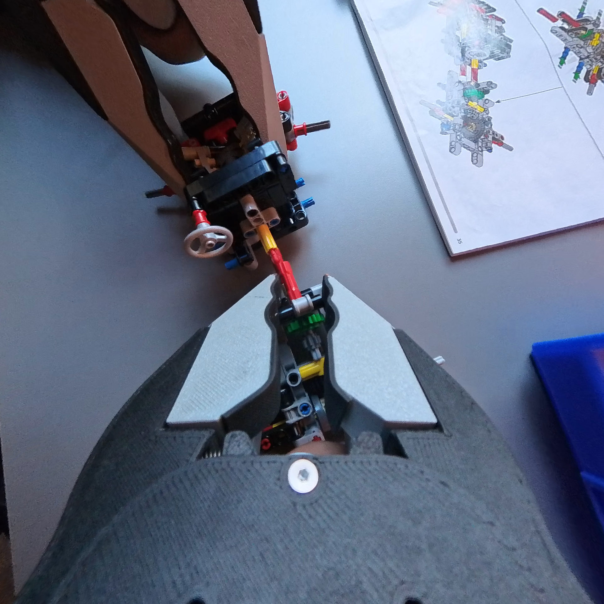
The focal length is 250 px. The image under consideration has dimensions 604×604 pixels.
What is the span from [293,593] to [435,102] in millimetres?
267

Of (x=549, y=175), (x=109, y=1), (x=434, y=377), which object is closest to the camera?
(x=434, y=377)

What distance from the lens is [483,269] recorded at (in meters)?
0.168

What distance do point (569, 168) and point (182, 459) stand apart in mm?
275

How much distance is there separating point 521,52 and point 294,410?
312 millimetres

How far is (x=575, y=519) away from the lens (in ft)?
0.452

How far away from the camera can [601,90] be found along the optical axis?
18.7cm

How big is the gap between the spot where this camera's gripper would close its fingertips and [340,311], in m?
0.055

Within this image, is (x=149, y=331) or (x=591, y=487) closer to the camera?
(x=591, y=487)

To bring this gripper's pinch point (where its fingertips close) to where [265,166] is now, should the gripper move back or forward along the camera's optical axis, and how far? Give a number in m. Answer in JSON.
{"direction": "back", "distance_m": 0.029}

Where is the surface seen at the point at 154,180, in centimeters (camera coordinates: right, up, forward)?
(-11.1, 9.1, 19.0)

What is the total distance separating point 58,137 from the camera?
0.200m

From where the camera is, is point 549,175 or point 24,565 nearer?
point 24,565

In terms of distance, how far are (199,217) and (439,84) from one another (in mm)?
211

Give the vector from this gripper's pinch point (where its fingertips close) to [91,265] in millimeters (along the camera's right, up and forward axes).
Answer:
(-147, 11, 25)

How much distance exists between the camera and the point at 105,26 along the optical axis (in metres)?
0.110

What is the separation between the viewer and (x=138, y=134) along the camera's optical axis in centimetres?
13.1

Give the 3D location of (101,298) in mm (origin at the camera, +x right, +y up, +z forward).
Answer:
(-137, 2, 172)

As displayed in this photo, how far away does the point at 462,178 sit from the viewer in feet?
0.584

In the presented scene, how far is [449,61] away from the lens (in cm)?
19.8

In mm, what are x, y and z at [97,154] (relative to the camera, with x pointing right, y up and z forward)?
(-158, 114, 196)

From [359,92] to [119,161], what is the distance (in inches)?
7.64

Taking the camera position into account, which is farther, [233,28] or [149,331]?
[149,331]

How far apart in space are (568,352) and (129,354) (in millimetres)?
237

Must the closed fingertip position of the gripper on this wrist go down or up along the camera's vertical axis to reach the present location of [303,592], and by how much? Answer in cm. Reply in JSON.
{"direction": "down", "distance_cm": 5.6}

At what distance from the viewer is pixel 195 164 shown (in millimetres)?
150

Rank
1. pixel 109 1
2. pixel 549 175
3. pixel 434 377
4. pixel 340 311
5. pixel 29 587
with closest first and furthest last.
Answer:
pixel 29 587, pixel 434 377, pixel 340 311, pixel 109 1, pixel 549 175
